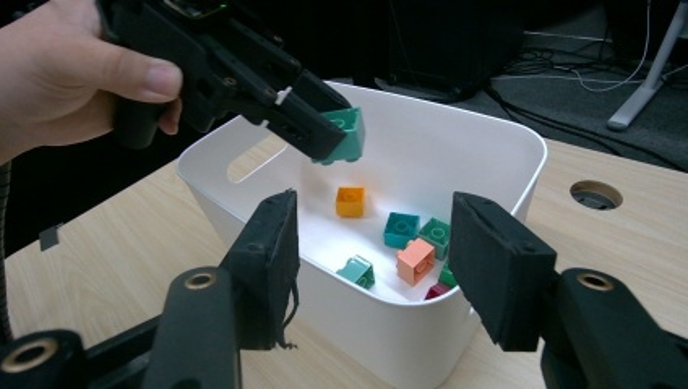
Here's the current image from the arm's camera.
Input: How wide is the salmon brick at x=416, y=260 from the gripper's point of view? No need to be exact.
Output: around 4 cm
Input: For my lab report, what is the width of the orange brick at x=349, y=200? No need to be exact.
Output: around 3 cm
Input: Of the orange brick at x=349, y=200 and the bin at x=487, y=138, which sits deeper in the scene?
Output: the orange brick
